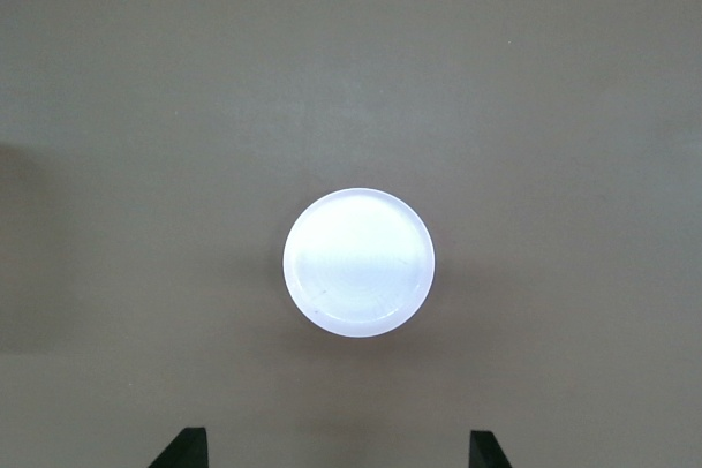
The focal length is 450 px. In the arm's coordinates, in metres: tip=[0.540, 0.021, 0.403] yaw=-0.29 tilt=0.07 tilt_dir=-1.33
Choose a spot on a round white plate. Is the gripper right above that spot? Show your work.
Round white plate: pixel (357, 262)
Spot straight below the gripper: (348, 270)
Error right in the image ≈ 0.012 m
Error up in the image ≈ 0.010 m
Image right, in the arm's axes = (cos(yaw), sin(yaw)) = (cos(-0.29), sin(-0.29)) = (0.958, -0.286)
Image up, in the arm's axes = (-sin(yaw), cos(yaw)) = (0.286, 0.958)
Move = error right × image right + error up × image up = 0.012 × (0.958, -0.286) + 0.010 × (0.286, 0.958) = (0.014, 0.006) m
New position = tip + move = (0.540, 0.021) + (0.014, 0.006) = (0.554, 0.027) m
Length of the move = √(0.014² + 0.006²) = 0.015 m
Lined up (within 0.02 m)? 0.015 < 0.02, so yes
